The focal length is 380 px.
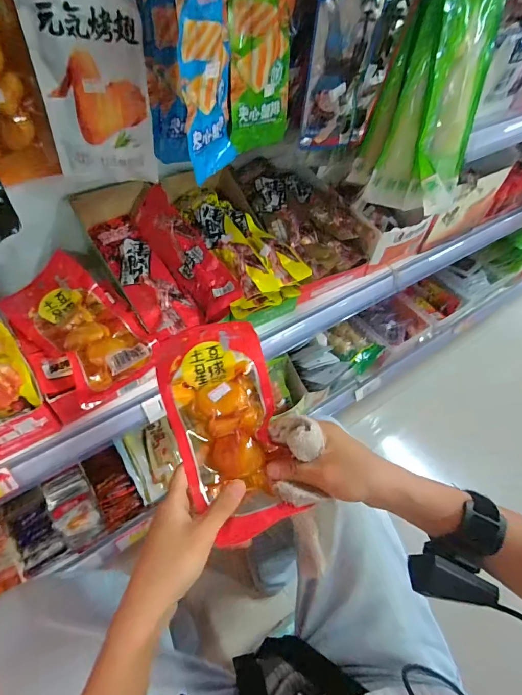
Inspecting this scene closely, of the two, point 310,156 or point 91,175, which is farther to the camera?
point 310,156

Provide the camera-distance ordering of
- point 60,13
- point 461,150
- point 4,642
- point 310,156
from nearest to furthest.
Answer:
point 60,13 → point 4,642 → point 461,150 → point 310,156

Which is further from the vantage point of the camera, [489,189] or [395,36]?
[489,189]

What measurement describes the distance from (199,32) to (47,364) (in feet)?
1.27

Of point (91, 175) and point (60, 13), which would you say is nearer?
point (60, 13)

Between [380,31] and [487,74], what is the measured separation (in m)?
0.16

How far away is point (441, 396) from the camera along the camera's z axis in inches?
61.13

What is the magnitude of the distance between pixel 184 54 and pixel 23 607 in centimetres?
61.3

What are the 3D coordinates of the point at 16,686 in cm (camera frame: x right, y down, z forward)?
(-26.9, 37.2, 40.6)

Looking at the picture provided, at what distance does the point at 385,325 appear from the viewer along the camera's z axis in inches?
38.18

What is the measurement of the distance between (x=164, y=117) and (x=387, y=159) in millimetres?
295

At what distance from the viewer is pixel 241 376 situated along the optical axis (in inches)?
15.40

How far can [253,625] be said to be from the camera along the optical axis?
2.807 feet

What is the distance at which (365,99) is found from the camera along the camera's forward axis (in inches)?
19.58

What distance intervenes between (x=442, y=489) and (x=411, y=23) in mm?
502

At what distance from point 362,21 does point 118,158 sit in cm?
31.2

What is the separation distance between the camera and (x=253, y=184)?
0.67m

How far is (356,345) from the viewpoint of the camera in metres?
0.91

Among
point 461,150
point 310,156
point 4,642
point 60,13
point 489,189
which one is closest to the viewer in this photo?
point 60,13

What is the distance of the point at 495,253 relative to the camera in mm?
1121

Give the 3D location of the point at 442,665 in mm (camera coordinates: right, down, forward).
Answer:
(222, 390, 461)

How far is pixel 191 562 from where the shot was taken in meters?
0.28

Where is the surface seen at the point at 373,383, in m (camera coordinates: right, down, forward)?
(0.292, 0.096, 0.999)
